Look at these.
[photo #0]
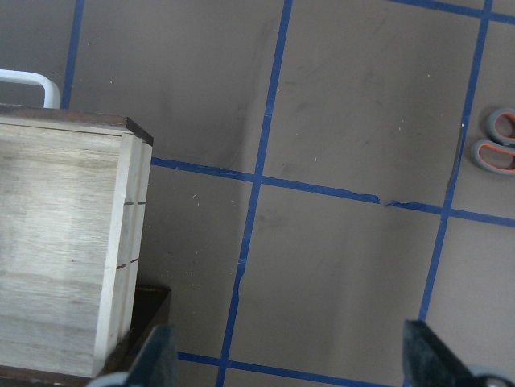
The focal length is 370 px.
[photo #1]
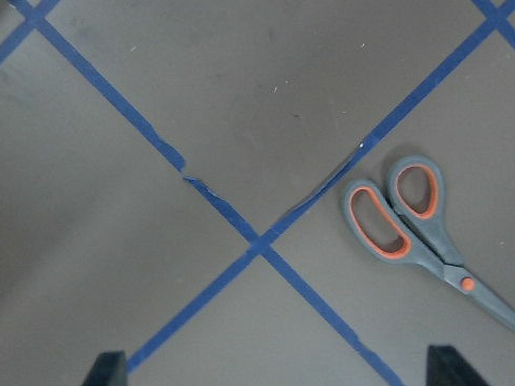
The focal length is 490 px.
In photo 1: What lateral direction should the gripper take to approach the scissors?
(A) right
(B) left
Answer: (A) right
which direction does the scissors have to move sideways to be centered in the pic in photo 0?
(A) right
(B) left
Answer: (B) left
